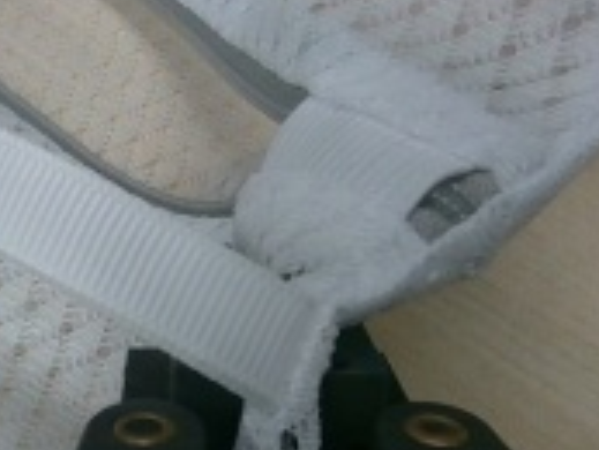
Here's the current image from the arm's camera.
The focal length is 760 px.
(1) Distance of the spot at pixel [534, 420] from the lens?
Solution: 13.1 centimeters.
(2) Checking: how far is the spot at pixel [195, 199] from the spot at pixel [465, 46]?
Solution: 5.4 centimeters.
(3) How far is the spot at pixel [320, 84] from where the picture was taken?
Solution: 13.5 centimeters.
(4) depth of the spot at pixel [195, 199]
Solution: 14.2 centimeters.
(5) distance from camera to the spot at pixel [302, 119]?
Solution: 12.3 centimeters.
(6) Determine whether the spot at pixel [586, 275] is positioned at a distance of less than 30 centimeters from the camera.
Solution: Yes.
